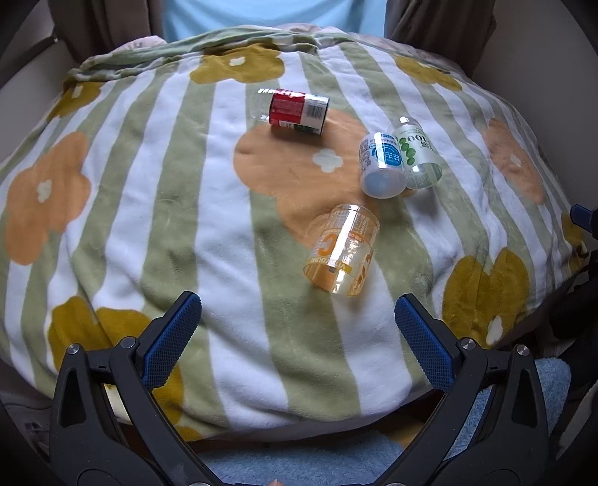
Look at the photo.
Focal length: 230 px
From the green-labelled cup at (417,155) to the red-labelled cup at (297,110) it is 19.3 cm.
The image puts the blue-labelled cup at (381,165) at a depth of 25.6 cm.
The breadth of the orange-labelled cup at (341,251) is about 5.6 cm.
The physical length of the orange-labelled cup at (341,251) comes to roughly 9.6 cm.
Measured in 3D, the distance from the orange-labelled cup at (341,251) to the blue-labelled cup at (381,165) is 12.5 cm.
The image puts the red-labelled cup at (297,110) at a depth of 32.7 cm.
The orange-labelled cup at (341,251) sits 20.4 cm from the camera.
